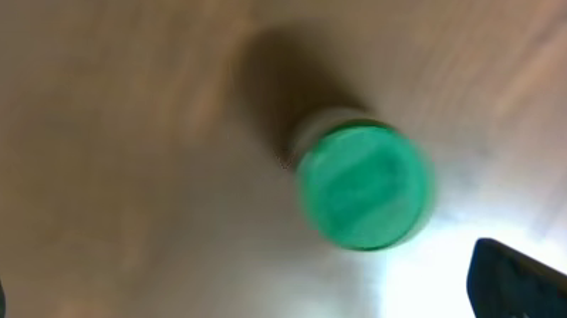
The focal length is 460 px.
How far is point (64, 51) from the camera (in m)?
0.332
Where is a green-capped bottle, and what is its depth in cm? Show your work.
Location: (364, 186)
Edges: (318, 140), (414, 235)
Apparent span = sqrt((414 - 318)^2 + (235 - 140)^2) = 135 px
Real span: about 6.9 cm
Distance from the camera = focal length * real span / apparent span = 460 * 6.9 / 135 = 23.5 cm
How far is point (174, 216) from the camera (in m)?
0.339
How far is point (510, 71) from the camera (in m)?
0.296
